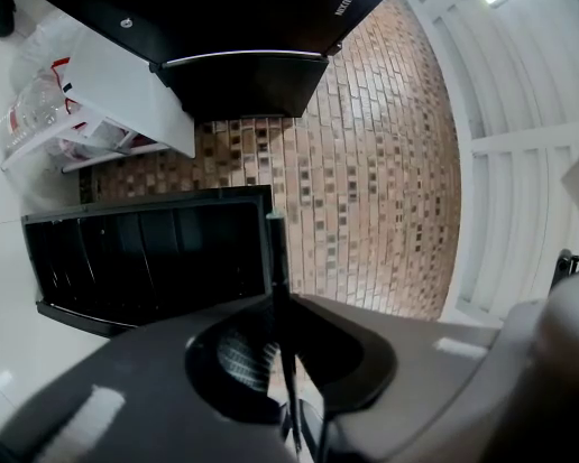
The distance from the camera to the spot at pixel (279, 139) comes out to 67.0 centimetres.
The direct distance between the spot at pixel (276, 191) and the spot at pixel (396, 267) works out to 80.7 centimetres.
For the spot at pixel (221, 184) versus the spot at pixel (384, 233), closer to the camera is the spot at pixel (221, 184).
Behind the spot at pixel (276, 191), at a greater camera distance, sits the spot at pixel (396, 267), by 19.7 centimetres.
